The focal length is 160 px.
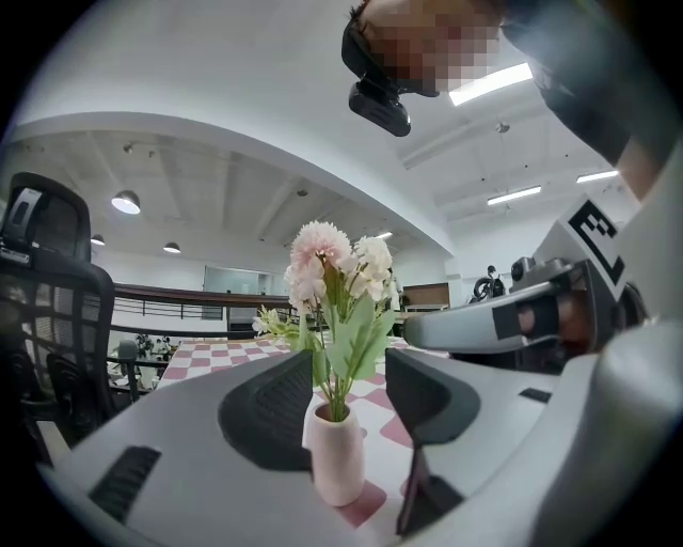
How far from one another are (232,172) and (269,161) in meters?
2.76

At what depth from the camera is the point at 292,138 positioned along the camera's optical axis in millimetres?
1340

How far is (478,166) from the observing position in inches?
108.25

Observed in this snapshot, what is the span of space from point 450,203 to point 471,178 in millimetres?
1074

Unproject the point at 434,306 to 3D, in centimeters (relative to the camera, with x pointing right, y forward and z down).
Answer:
(330.1, 538.3, 120.5)

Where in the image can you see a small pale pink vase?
(335, 459)

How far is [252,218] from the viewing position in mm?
4989

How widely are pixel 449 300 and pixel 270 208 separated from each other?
6815 mm

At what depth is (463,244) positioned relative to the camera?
477.4cm

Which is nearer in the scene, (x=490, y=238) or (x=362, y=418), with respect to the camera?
(x=362, y=418)

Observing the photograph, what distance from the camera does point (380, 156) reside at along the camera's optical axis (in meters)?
2.44

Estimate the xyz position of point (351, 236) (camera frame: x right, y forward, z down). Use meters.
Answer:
(0.261, 6.126, -1.428)

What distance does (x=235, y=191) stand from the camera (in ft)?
11.90

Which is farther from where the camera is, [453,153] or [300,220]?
[300,220]

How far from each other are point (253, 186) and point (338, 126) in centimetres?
285.0

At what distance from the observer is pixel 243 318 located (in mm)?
6347

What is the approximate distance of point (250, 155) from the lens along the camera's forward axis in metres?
1.24

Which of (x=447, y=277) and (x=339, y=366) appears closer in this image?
(x=339, y=366)
